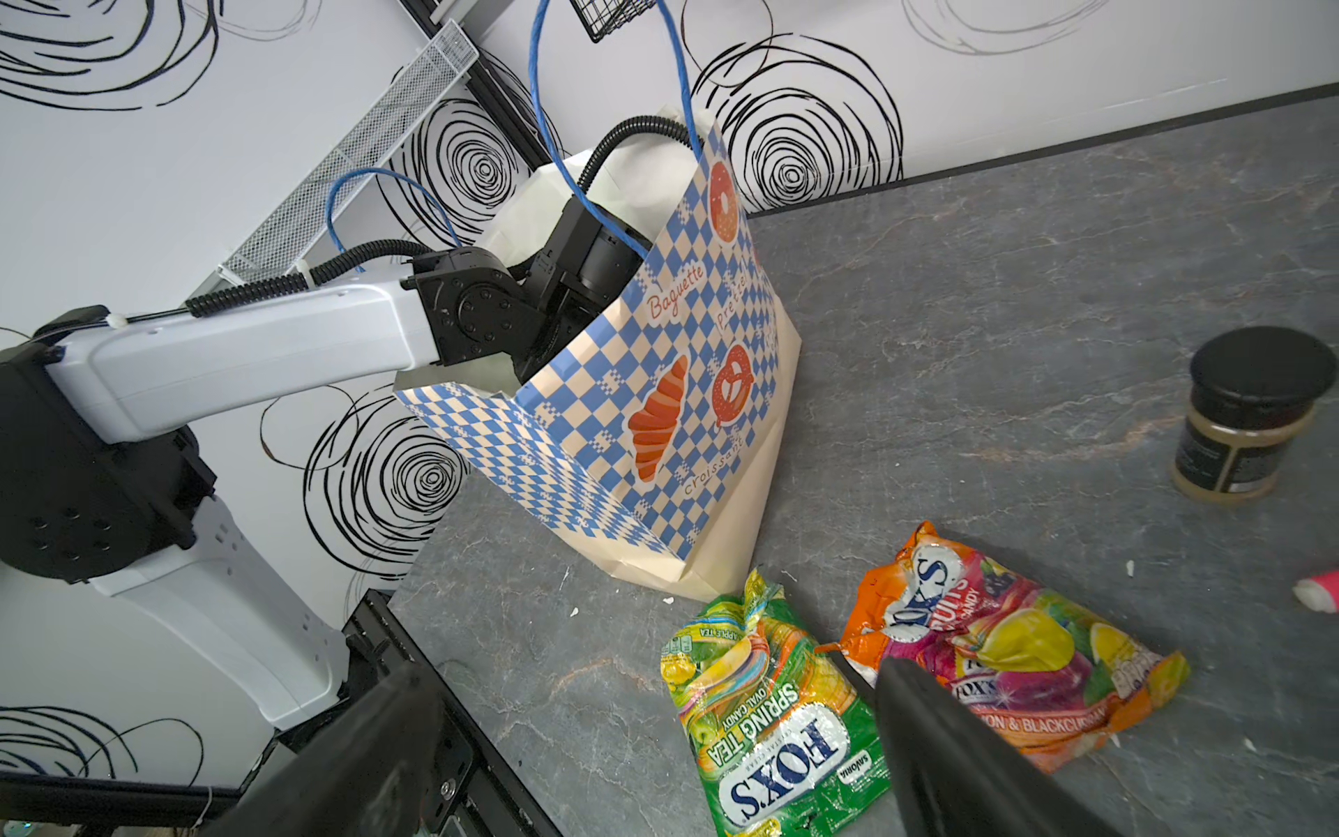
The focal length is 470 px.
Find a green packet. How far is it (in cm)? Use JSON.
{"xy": [768, 717], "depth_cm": 30.9}
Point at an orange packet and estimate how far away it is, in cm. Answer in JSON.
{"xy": [1015, 653], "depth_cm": 24.2}
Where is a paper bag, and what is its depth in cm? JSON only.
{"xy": [653, 434], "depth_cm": 27.3}
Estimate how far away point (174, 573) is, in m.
0.307
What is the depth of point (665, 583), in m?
0.384
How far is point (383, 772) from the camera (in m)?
0.077
